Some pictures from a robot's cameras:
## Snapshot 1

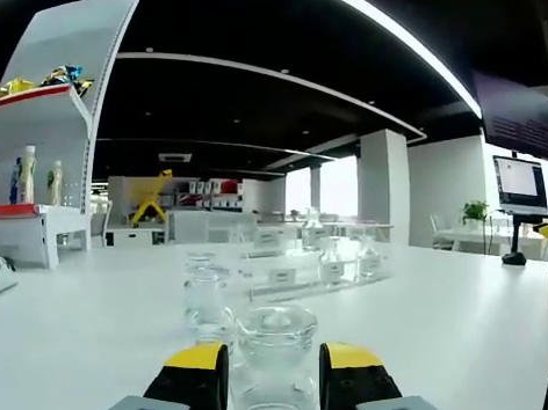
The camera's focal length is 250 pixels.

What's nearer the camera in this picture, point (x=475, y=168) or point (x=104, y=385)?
Point (x=104, y=385)
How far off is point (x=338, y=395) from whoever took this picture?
0.06 meters
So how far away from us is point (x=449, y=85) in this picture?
2.26 meters
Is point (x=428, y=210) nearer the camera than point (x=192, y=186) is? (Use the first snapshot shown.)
Yes
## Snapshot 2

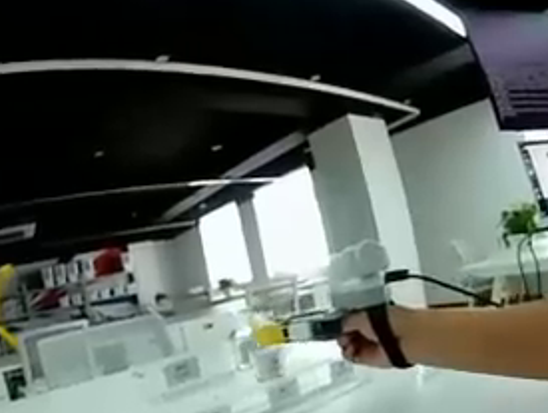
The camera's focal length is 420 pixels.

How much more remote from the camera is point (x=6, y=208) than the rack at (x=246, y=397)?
4.02 meters
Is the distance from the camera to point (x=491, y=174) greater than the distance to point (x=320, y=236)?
No
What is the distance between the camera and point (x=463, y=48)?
4.08 meters
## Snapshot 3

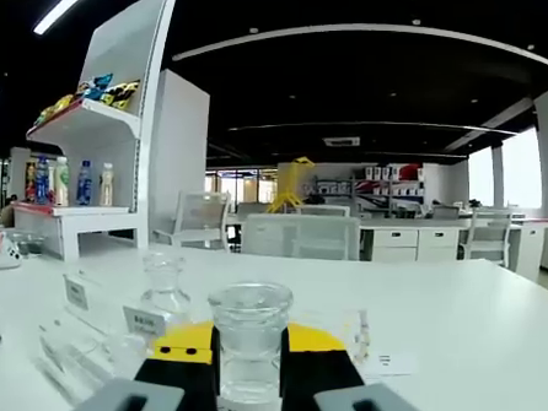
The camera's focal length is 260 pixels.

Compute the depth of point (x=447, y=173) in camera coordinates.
5.03 meters
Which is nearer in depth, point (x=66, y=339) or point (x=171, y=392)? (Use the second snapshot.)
Point (x=171, y=392)
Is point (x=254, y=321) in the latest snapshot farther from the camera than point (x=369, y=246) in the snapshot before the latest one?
No
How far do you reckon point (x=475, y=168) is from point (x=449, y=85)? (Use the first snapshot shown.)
2.48 meters
